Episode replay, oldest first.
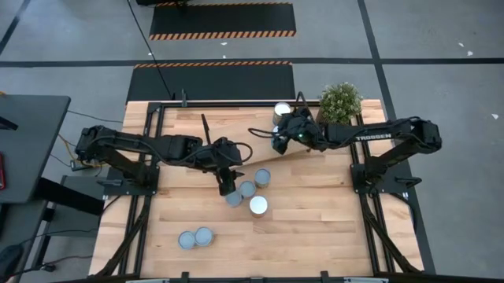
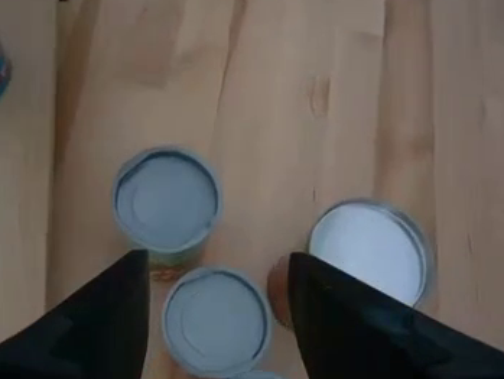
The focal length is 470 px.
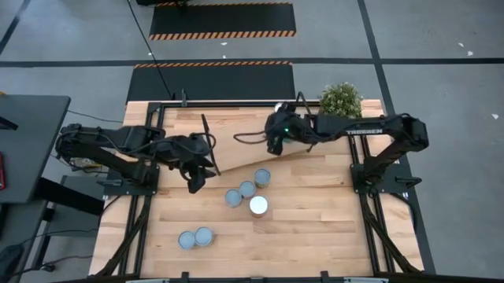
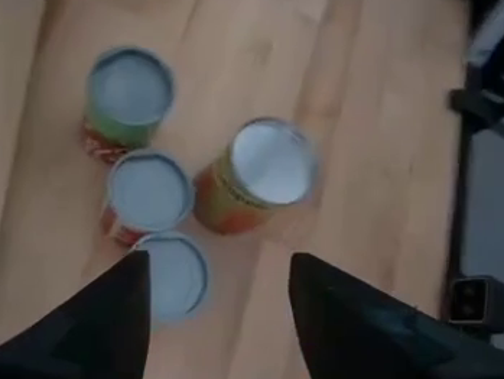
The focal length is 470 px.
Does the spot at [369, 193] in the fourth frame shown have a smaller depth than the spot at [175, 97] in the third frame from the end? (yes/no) No.
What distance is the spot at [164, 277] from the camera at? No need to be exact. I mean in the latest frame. ~13 inches.
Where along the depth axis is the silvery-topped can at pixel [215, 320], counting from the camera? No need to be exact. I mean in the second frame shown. ~11 inches.
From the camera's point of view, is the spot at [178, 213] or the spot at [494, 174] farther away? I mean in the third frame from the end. The spot at [494, 174].
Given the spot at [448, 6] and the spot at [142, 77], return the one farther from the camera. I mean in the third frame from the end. The spot at [448, 6].
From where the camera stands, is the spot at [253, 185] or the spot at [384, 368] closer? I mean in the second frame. The spot at [384, 368].
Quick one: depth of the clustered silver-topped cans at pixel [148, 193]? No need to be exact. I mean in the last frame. ~13 inches.
